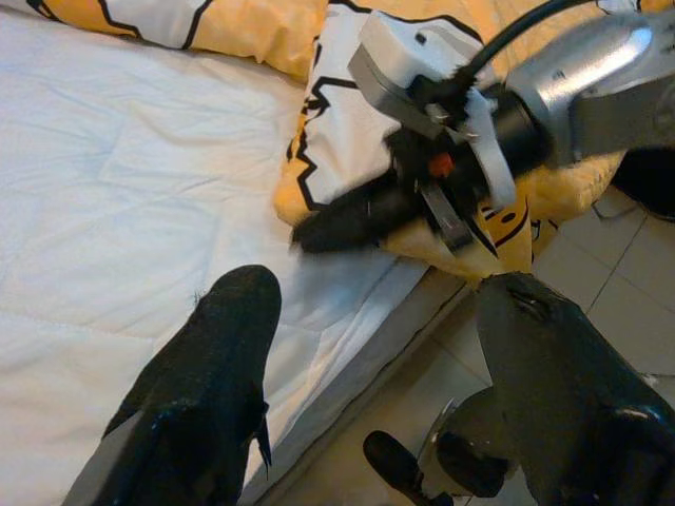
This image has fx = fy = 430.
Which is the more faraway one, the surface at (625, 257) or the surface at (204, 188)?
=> the surface at (625, 257)
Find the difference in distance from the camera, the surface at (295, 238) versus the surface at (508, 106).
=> 2.2 inches
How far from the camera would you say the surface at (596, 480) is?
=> 2.5 inches
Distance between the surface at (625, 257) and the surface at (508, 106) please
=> 44.1 inches
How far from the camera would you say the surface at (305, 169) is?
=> 11.5 inches
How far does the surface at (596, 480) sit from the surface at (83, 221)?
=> 11.5 inches
